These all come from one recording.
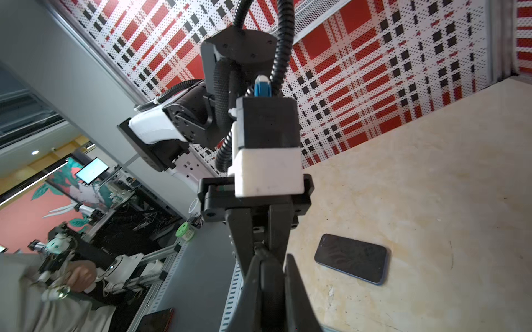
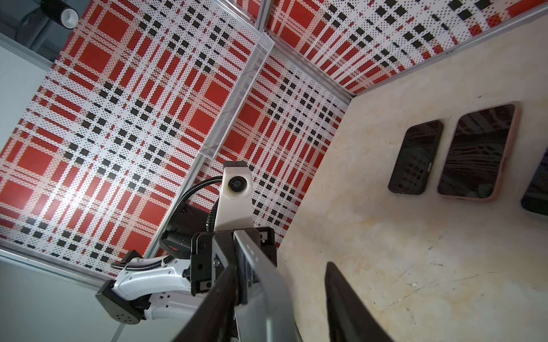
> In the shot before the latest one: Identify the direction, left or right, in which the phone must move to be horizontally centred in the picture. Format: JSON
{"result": "left"}
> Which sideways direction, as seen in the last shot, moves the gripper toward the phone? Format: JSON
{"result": "right"}
